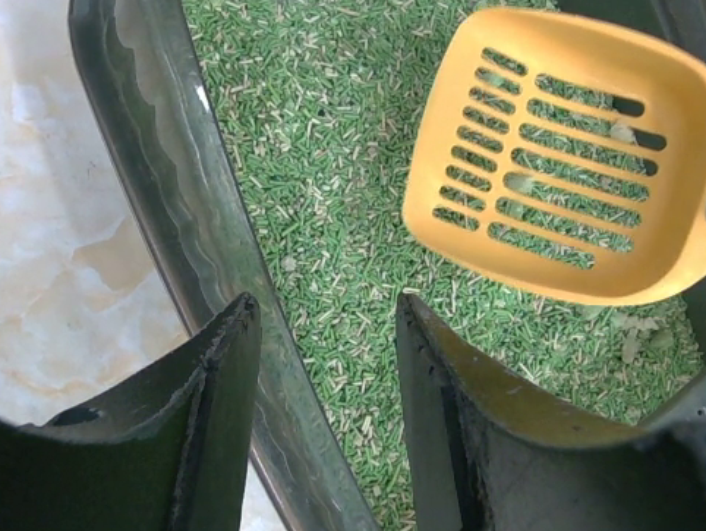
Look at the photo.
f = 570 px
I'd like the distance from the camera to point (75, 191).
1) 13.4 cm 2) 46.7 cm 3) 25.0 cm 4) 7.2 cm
3) 25.0 cm
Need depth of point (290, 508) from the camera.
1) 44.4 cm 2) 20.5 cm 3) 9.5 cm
2) 20.5 cm
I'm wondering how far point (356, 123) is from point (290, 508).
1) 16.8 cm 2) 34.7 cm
1) 16.8 cm
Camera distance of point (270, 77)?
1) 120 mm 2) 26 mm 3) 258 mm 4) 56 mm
3) 258 mm
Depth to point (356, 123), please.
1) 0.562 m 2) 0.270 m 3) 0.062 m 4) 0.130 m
2) 0.270 m
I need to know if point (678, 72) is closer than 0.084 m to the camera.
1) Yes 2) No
2) No
